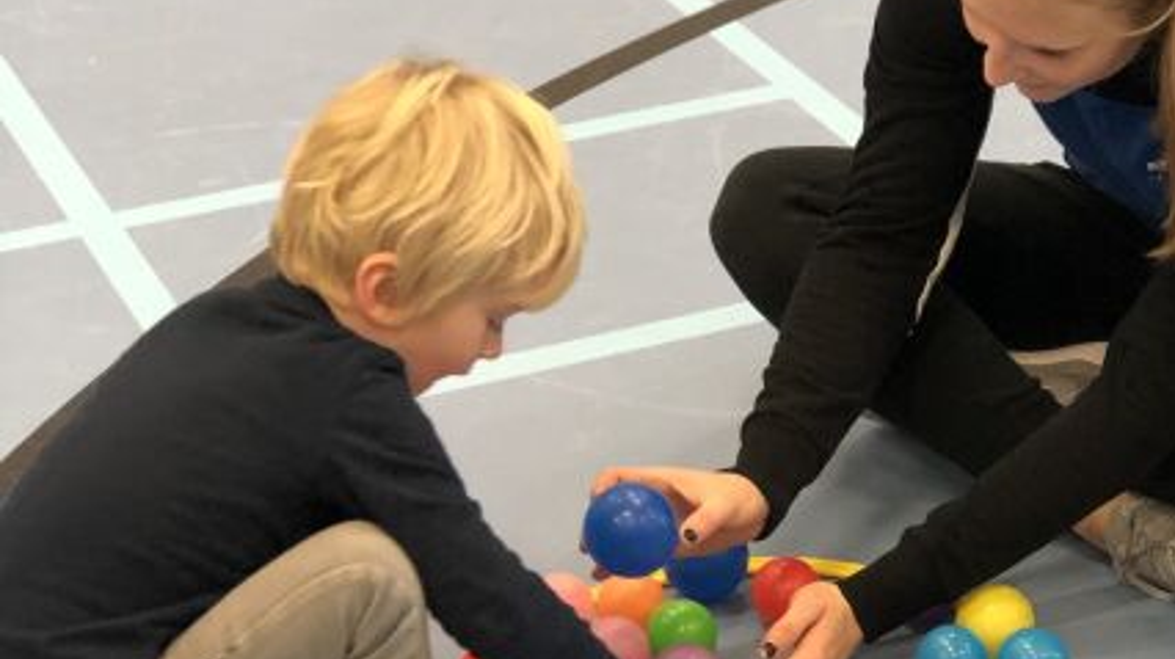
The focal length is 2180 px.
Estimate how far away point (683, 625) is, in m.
1.79
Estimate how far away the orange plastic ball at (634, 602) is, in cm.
183.1
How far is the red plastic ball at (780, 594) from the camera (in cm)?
183.5
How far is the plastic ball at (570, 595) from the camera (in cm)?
180.2
